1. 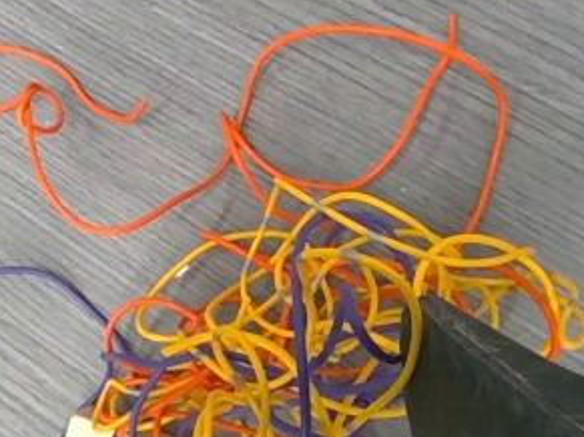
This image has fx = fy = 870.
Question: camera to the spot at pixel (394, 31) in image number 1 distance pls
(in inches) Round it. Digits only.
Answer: 10

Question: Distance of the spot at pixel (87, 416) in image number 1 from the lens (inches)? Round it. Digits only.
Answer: 10

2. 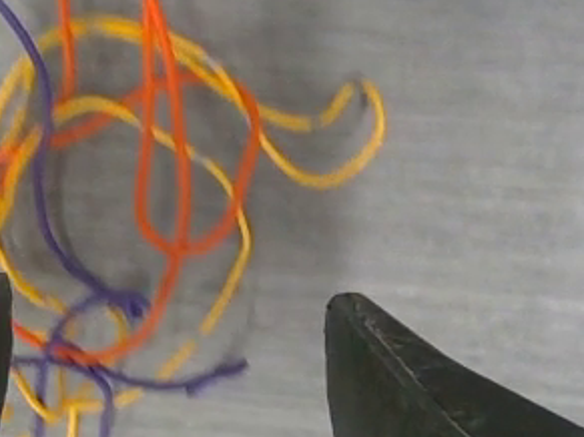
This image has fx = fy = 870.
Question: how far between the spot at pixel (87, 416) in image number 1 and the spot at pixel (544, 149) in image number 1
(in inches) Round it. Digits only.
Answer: 6

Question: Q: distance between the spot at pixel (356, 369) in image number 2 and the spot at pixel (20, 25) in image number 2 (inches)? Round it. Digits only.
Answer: 4

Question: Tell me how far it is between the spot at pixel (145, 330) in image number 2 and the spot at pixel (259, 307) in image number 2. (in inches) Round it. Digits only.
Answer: 1

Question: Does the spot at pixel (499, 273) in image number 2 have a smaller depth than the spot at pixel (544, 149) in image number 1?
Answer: Yep.

